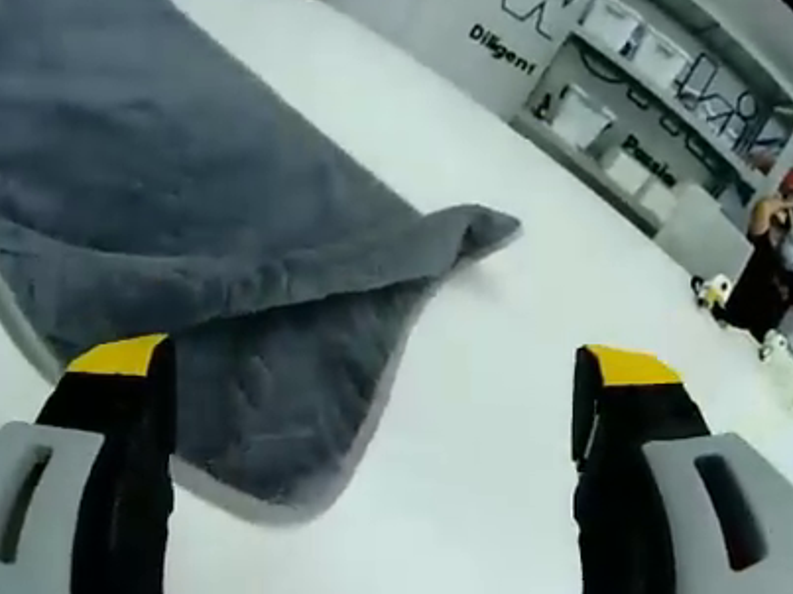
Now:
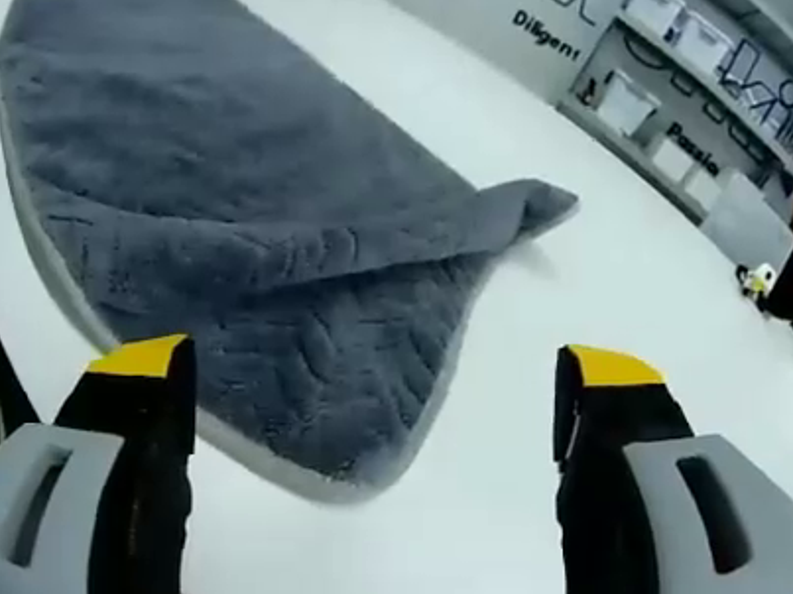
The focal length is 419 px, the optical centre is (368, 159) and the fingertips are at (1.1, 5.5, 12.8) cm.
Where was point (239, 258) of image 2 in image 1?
[177, 294]
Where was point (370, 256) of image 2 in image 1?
[304, 289]
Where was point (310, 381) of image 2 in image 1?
[246, 411]
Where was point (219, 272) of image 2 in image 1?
[158, 307]
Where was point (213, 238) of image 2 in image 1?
[152, 275]
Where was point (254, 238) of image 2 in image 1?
[192, 274]
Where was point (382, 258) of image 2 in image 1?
[316, 290]
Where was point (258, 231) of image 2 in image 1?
[197, 266]
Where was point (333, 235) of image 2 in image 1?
[268, 269]
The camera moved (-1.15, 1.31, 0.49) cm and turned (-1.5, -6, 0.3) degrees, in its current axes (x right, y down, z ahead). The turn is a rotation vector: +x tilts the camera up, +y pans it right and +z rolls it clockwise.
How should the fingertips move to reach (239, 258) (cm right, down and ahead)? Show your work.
Match in image 1: (177, 294)
Lens distortion: too large to triangulate
Depth ~ 16.7 cm
Right of the camera ~ -5.5 cm
Down from the camera ~ 4.2 cm
Offset = (right, down, depth) - fingertips = (-5.5, 4.2, 16.7) - (1.1, 5.5, 12.8) = (-6.6, -1.3, 3.9) cm
Between the fingers? no
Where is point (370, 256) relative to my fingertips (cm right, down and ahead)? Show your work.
Match in image 1: (304, 289)
Lens distortion: too large to triangulate
Depth ~ 20.6 cm
Right of the camera = (x - centre x) * depth / focal length = (370 - 368) * 20.6 / 419 = 0.1 cm
Down from the camera = (y - centre y) * depth / focal length = (256 - 159) * 20.6 / 419 = 4.8 cm
Offset = (right, down, depth) - fingertips = (0.1, 4.8, 20.6) - (1.1, 5.5, 12.8) = (-1.0, -0.7, 7.8) cm
Between the fingers? no
